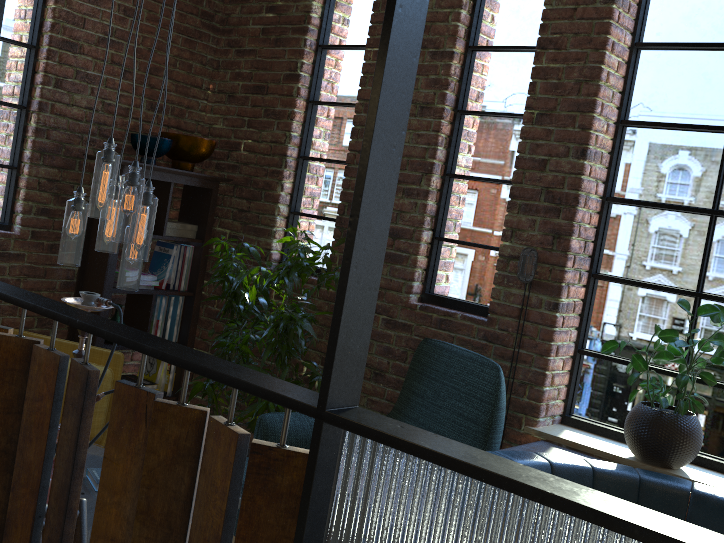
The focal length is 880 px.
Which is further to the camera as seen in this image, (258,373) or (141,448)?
(141,448)

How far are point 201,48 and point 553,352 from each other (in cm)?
265

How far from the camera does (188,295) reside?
15.9ft

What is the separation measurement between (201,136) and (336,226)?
1.16 meters

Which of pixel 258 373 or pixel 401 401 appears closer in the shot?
pixel 258 373

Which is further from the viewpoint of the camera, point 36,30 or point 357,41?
point 357,41

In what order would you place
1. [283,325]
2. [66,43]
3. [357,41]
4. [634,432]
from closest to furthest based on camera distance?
[634,432] < [283,325] < [66,43] < [357,41]

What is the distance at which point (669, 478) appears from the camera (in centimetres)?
345

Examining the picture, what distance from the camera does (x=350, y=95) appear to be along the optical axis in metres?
4.72

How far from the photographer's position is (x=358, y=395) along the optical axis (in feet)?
2.72

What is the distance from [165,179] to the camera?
4.55 m

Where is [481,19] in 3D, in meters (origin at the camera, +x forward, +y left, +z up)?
(4.30, -0.57, 1.21)

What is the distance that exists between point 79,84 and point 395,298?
1.96 metres

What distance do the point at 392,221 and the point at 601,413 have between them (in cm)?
128

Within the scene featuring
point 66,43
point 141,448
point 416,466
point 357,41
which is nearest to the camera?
point 416,466

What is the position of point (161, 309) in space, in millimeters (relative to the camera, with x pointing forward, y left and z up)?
(4757, 1098, -211)

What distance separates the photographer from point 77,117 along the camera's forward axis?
443cm

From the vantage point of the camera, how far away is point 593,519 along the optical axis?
65cm

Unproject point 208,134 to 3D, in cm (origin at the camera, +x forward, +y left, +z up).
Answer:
(514, 91, 81)

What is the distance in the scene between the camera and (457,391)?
3.77 m

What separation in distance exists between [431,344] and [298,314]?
617mm

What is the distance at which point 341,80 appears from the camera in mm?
4762

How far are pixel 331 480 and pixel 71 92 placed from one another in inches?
158
